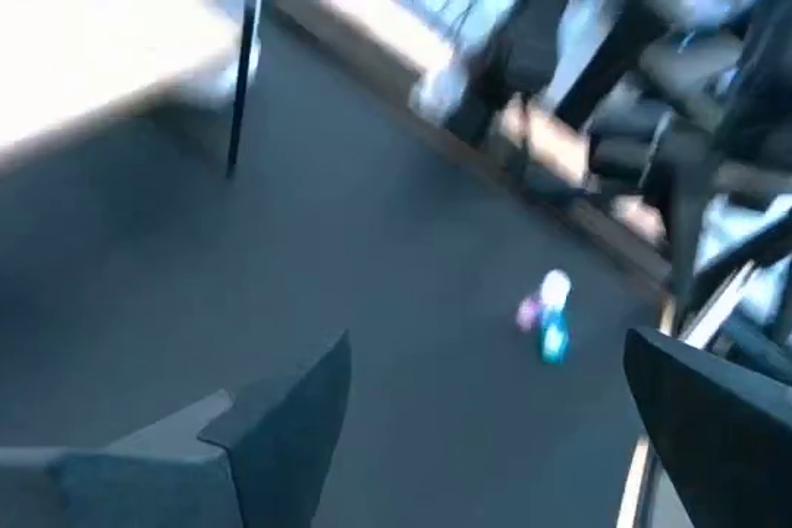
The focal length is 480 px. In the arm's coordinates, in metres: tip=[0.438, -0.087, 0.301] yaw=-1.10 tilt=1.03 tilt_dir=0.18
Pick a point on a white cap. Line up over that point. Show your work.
White cap: at (556, 285)
Where the gripper would land: (271, 520)
Gap right in the picture ~ 0.225 m
Gap up in the picture ~ 0.217 m
Picture right, in the arm's axes = (cos(yaw), sin(yaw)) = (cos(-1.10), sin(-1.10)) = (0.454, -0.891)
Picture up, in the arm's axes = (-sin(yaw), cos(yaw)) = (0.891, 0.454)
Move = gap right * picture right + gap up * picture up = 0.225 * (0.454, -0.891) + 0.217 * (0.891, 0.454) = (0.295, -0.102) m
New position = tip + move = (0.438, -0.087) + (0.295, -0.102) = (0.733, -0.189) m
Length of the move = sqrt(0.295**2 + (-0.102)**2) = 0.312 m
Lined up already (within 0.02 m)? 0.312 >= 0.02, so no
